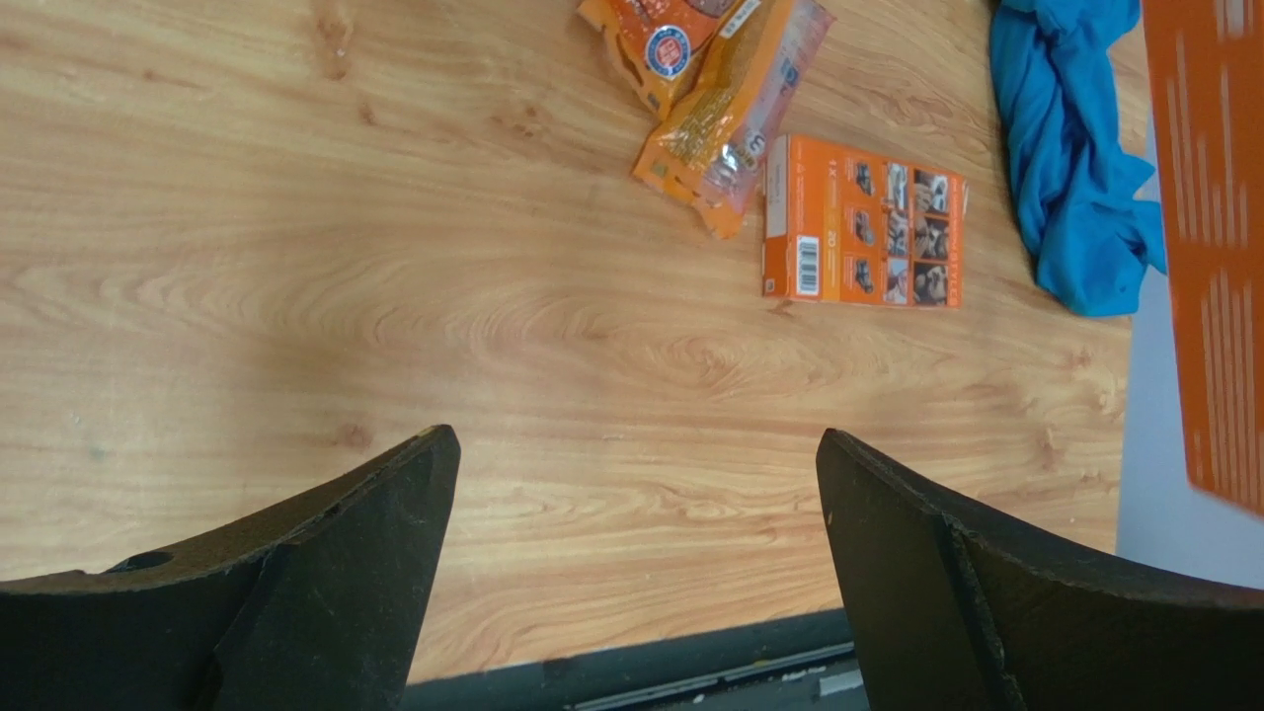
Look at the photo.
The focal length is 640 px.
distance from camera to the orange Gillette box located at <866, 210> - 414 millimetres.
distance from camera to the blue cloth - 554 millimetres.
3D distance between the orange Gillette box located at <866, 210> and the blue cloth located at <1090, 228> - 284 millimetres.
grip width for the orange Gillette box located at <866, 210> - 98 millimetres.
